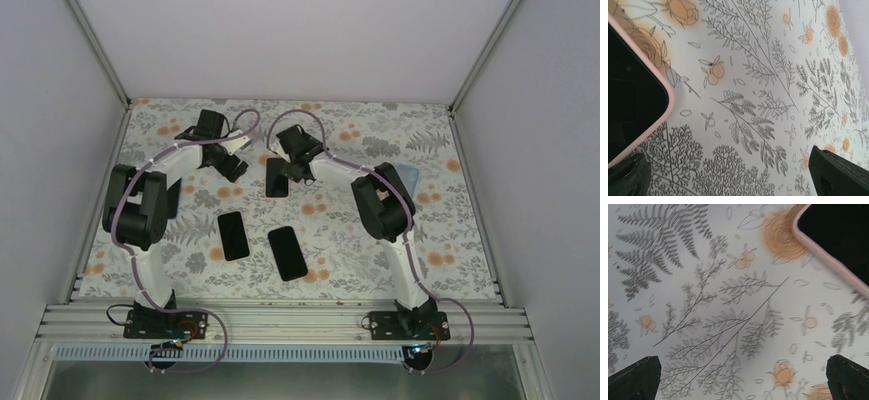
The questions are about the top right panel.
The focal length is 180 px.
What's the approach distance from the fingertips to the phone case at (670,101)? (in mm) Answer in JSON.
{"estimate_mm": 20}

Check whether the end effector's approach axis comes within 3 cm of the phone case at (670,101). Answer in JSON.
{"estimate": false}

